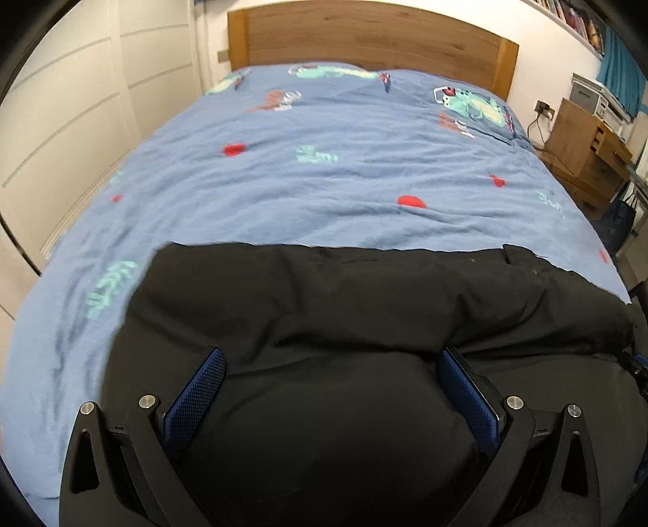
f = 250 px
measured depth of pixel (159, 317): 5 inches.
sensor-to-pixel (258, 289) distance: 5 inches.
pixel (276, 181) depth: 13 inches.
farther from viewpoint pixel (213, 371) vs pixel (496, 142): Pixel (496, 142).
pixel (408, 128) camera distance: 20 inches.
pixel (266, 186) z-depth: 13 inches.
